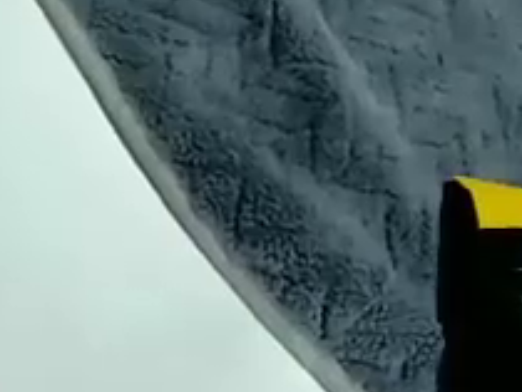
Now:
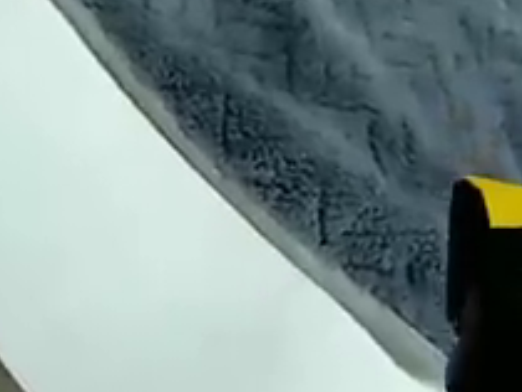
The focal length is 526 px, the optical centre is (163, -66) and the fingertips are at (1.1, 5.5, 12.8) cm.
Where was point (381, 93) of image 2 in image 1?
[404, 176]
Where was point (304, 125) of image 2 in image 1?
[320, 213]
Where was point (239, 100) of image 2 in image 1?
[257, 185]
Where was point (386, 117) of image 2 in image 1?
[406, 204]
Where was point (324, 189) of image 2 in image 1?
[331, 286]
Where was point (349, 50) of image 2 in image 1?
[378, 128]
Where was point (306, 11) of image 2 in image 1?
[338, 82]
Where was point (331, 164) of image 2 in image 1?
[343, 259]
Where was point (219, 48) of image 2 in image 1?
[242, 116]
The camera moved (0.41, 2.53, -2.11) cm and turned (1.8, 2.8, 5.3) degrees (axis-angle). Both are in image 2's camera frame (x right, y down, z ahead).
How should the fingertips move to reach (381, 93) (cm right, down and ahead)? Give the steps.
Match in image 1: (404, 176)
Lens distortion: too large to triangulate
Depth ~ 19.3 cm
Right of the camera ~ 8.8 cm
Down from the camera ~ 6.4 cm
Offset = (right, down, depth) - fingertips = (8.8, 6.4, 19.3) - (1.1, 5.5, 12.8) = (7.7, 0.9, 6.5) cm
Between the fingers? no
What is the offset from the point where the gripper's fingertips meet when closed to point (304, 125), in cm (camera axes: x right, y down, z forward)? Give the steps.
Match in image 1: (320, 213)
Lens distortion: too large to triangulate
Depth ~ 17.8 cm
Right of the camera ~ 5.1 cm
Down from the camera ~ 7.0 cm
Offset = (right, down, depth) - fingertips = (5.1, 7.0, 17.8) - (1.1, 5.5, 12.8) = (4.0, 1.5, 5.0) cm
Between the fingers? no
